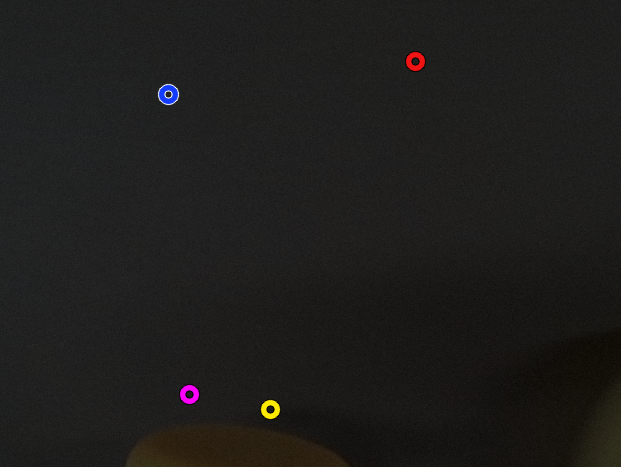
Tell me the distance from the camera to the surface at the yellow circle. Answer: 7.3 inches
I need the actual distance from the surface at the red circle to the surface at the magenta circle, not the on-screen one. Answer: 3.4 inches
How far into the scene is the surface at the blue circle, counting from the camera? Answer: 7.4 inches
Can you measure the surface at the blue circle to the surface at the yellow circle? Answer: 2.9 inches
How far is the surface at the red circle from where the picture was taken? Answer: 7.3 inches
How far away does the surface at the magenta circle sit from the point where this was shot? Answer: 7.3 inches
